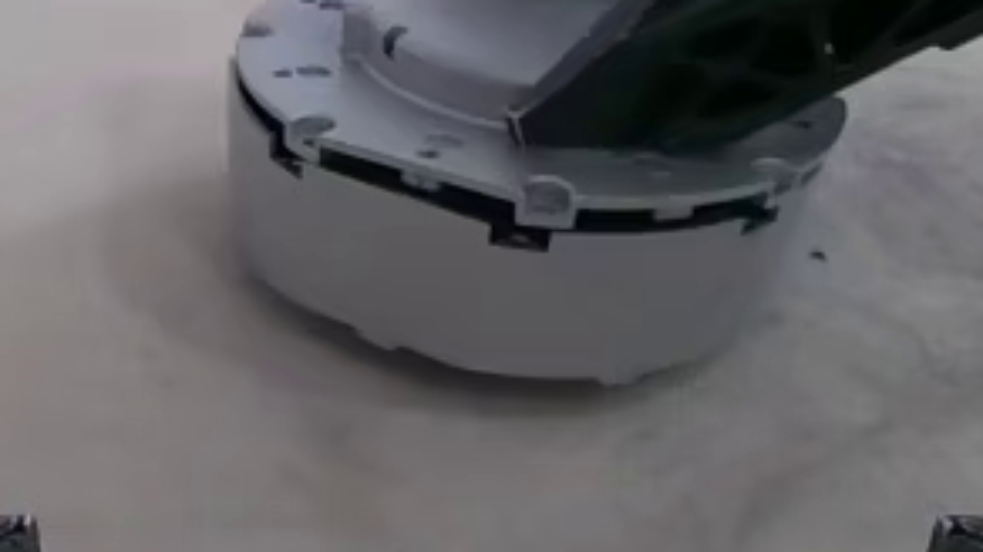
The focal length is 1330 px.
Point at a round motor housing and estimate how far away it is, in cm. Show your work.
Position in the image: (392, 207)
Endpoints: (230, 90), (792, 231)
Apparent size = √((792 − 230)² + (231 − 90)²) = 579 px
Physical size ≈ 8.5 cm
Depth = focal length × physical size / apparent size = 1330 × 8.5 / 579 = 19.5 cm
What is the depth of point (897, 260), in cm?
24.5
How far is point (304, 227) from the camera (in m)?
0.19
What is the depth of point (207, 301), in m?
0.21
